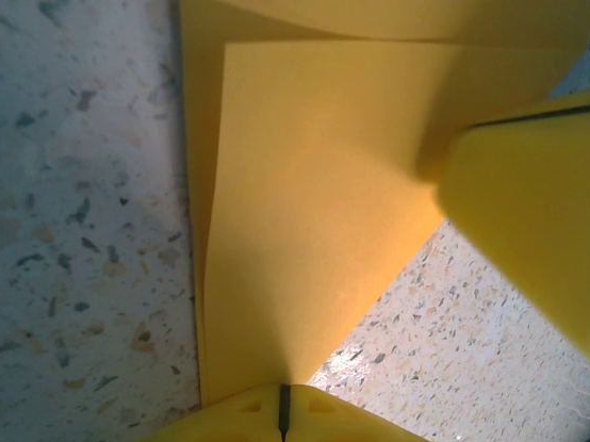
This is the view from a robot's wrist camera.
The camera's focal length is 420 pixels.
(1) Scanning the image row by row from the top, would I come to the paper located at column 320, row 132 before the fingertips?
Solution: yes
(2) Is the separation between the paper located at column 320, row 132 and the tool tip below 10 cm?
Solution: yes
